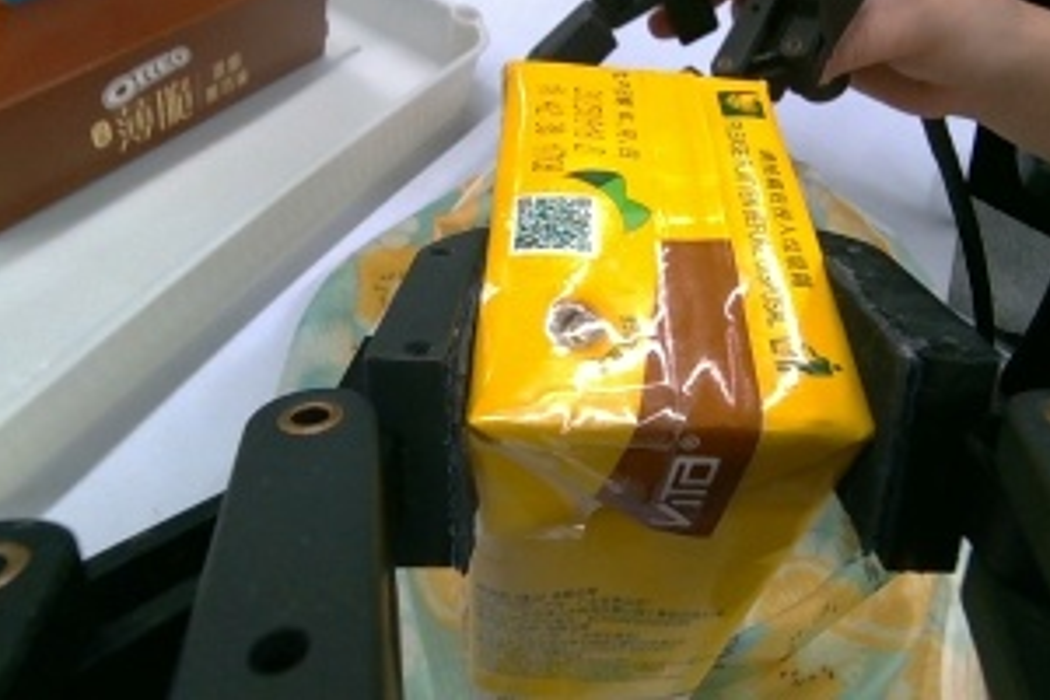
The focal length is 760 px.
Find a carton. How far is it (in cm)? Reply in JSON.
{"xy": [673, 418], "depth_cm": 7.6}
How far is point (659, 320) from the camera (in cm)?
8.4
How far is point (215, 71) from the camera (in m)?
0.335
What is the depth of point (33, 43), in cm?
27.6
